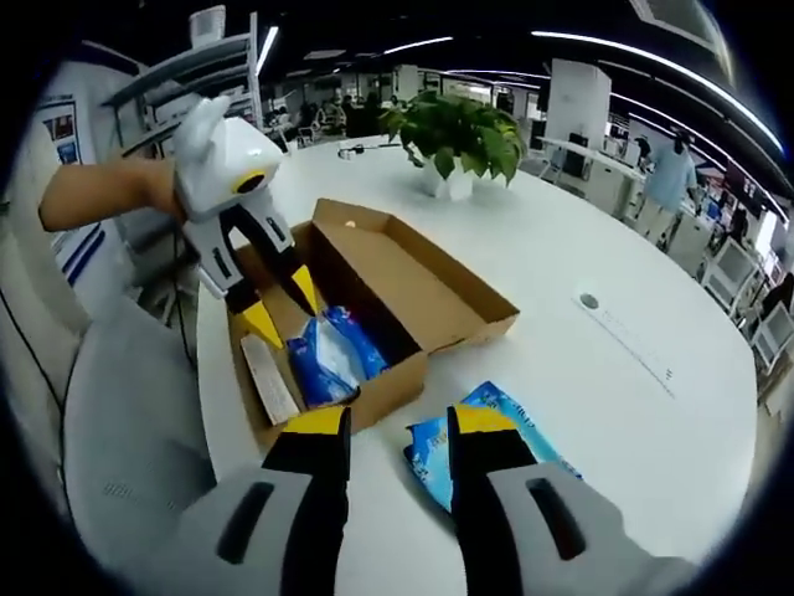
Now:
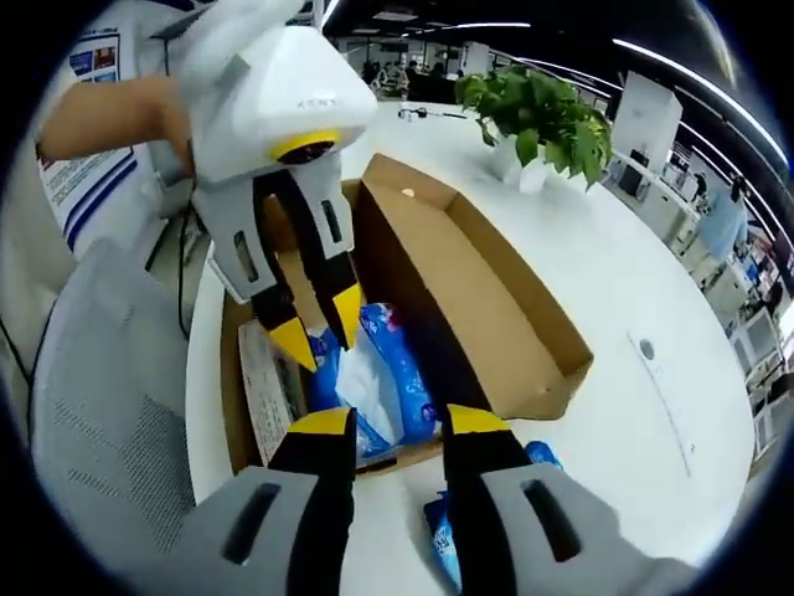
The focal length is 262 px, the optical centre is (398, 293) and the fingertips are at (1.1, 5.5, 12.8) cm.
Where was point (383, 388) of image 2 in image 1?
[351, 361]
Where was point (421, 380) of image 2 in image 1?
[378, 352]
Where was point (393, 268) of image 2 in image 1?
[347, 284]
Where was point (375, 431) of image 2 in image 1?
[349, 386]
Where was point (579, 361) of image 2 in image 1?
[505, 315]
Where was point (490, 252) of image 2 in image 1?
[423, 256]
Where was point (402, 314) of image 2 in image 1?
[357, 312]
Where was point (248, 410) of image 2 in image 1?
[258, 394]
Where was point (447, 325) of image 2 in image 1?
[389, 312]
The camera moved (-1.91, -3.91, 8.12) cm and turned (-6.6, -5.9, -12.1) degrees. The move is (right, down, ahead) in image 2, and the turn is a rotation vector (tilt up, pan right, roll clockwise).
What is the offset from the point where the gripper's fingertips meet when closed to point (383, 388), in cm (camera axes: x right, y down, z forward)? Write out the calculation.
Same point in image 1: (351, 361)
Lens distortion: small
With the camera's turn undone = (351, 361) rotated by (6.6, 5.9, 12.1) degrees = (369, 321)
Parallax in y = 321 - 388 = -67 px
Pixels from centre = 321 - 293 = 28 px
Depth = (focal length * move down - pixels from centre * move ahead) / parallax = (262 * (-3.91) - 28 * 8.12) / (-67) = (-1024.42 - 227.36) / (-67) = -1251.78 / (-67) = 18.7 cm
Right of the camera ~ -1.0 cm
Down from the camera ~ 7.1 cm
From the fingertips = (right, down, depth) - fingertips = (-1.0, 7.1, 18.7) - (1.1, 5.5, 12.8) = (-2.1, 1.6, 5.9) cm
Between the fingers? no
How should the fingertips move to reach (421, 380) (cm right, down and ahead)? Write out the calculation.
Same point in image 1: (378, 352)
Lens distortion: small
With the camera's turn undone = (378, 352) rotated by (6.6, 5.9, 12.1) degrees = (396, 318)
Parallax in y = 318 - 380 = -62 px
Pixels from centre = 318 - 293 = 25 px
Depth = (focal length * move down - pixels from centre * move ahead) / parallax = (262 * (-3.91) - 25 * 8.12) / (-62) = (-1024.42 - 203) / (-62) = -1227.42 / (-62) = 19.8 cm
Right of the camera ~ 1.9 cm
Down from the camera ~ 6.8 cm
From the fingertips = (right, down, depth) - fingertips = (1.9, 6.8, 19.8) - (1.1, 5.5, 12.8) = (0.8, 1.3, 7.0) cm
Between the fingers? no
